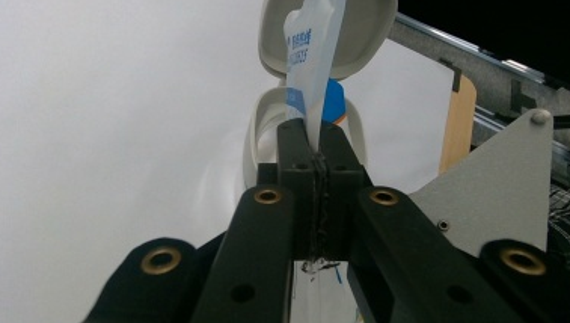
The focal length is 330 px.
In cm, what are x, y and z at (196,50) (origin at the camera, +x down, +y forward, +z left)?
(-11.8, 34.6, 9.4)

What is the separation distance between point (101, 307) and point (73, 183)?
0.25m

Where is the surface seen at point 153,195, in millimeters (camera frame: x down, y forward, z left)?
(28, 272, 110)

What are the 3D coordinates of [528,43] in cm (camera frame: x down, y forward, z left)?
(-45.9, 125.0, -94.4)

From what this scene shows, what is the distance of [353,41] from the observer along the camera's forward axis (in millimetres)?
203

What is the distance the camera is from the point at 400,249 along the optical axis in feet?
0.20

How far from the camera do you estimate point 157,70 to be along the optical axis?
325 mm

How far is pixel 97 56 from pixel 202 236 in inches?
8.16

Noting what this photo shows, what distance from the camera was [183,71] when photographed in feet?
1.09

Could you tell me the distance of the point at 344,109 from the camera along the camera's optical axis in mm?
222

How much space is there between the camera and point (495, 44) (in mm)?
1318

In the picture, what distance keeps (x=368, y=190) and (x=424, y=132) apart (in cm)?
32.1

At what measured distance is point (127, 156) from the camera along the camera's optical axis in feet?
0.92

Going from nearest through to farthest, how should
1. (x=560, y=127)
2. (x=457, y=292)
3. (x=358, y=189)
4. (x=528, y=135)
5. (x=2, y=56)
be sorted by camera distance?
1. (x=457, y=292)
2. (x=358, y=189)
3. (x=528, y=135)
4. (x=2, y=56)
5. (x=560, y=127)

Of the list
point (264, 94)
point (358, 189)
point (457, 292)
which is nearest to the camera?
point (457, 292)

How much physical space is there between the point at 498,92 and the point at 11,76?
161.1cm

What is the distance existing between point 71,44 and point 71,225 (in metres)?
0.18

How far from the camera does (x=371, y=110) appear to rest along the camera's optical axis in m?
0.36

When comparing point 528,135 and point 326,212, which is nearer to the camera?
point 326,212

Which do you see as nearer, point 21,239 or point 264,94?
point 264,94

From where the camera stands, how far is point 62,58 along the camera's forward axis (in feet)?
1.01

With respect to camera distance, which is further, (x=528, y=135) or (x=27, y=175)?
(x=27, y=175)

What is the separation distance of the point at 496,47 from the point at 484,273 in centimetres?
159.6
